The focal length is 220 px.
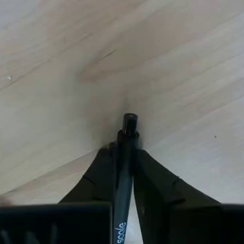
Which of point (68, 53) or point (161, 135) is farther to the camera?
point (161, 135)

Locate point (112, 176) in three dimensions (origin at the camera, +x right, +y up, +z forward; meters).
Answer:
(-0.003, -0.019, 0.074)

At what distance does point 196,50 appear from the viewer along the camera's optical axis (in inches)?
3.57

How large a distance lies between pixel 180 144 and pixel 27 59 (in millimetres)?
81

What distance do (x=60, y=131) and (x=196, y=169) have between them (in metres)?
0.07

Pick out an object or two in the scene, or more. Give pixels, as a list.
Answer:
- black pen (122, 183)

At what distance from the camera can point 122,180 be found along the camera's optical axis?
0.10 meters

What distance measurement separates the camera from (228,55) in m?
0.09

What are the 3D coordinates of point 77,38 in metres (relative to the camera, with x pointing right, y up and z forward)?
(-0.017, 0.032, 0.084)

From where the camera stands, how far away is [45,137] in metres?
0.10

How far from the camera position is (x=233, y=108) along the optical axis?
105mm

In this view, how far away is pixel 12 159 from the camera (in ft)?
0.35

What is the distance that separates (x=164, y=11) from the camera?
0.272ft

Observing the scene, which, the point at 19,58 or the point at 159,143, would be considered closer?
the point at 19,58

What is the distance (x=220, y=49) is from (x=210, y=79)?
0.040ft

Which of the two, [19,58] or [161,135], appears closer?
[19,58]

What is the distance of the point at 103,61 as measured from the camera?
0.293 ft

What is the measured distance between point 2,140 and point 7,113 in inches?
0.59
